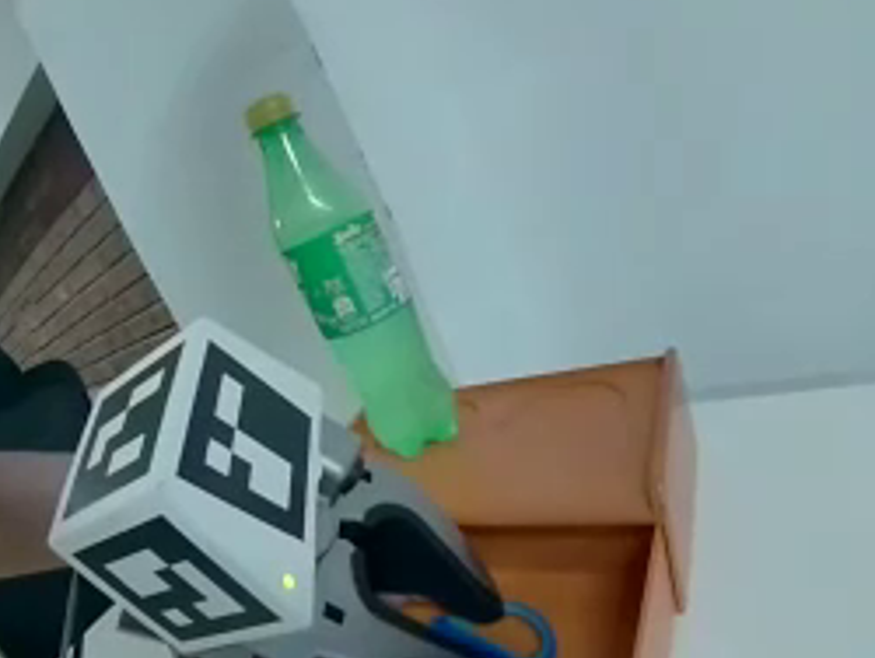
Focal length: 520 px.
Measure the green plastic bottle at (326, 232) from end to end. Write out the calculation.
True size ≈ 23.9 cm
Opposite edges: (260, 99), (432, 444)
Apparent size = sqrt((432 - 260)^2 + (444 - 99)^2) = 385 px
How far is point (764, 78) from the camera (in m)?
0.294
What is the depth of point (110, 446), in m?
0.151
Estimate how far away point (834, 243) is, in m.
0.328
